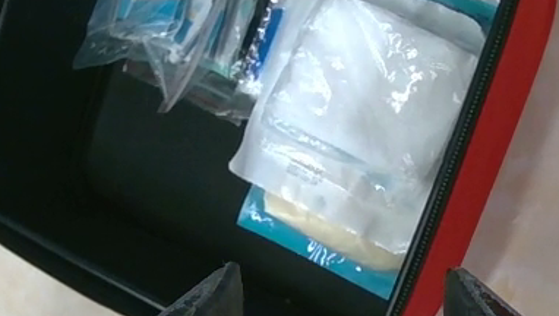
(1) How far is pixel 173,53 from where the picture was taken? (Unit: cm) Reply in plain English.
Solution: 34.2 cm, roughly.
(2) Looking at this photo, would you say pixel 517,302 is nearer to the camera than pixel 92,214? (Y/N)
Solution: Y.
(3) What's the depth to pixel 354,196? (Unit: cm) Reply in plain English.
Solution: About 28.8 cm from the camera.
(4) How far is pixel 529,192 from where the picture was taken? (Unit: cm) Reply in plain English.
Solution: It's 29.0 cm away.
(5) Depth of pixel 152,265 from the viewer? (Unit: cm) Reply in plain English.
Solution: 32.8 cm from the camera.
(6) Estimate the distance from the camera to pixel 242,195. (Unit: cm) Reply in plain English.
Solution: Estimated at 35.5 cm.
